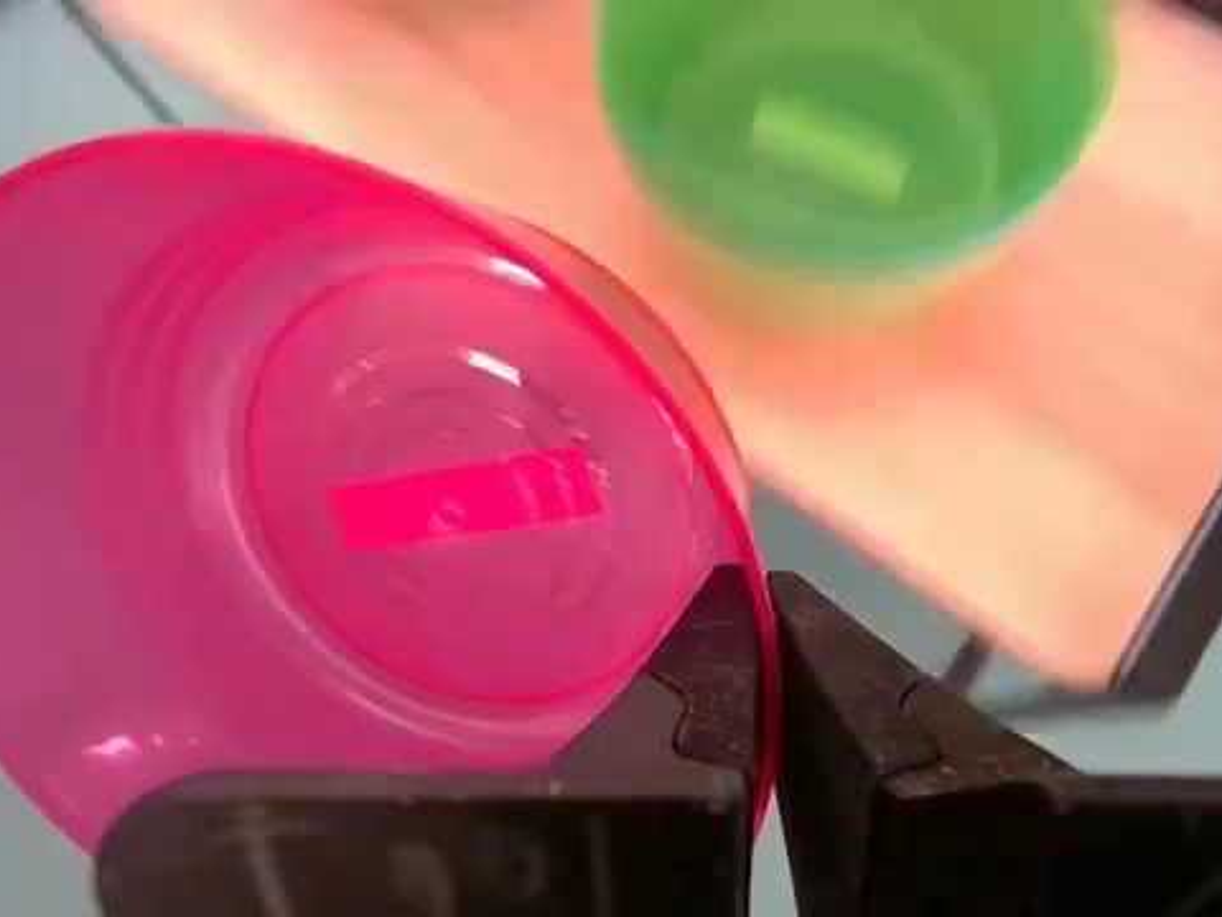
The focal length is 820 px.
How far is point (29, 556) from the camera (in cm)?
13.3
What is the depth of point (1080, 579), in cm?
20.1
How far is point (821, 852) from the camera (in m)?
0.074
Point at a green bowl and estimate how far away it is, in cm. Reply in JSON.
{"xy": [935, 115], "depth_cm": 21.0}
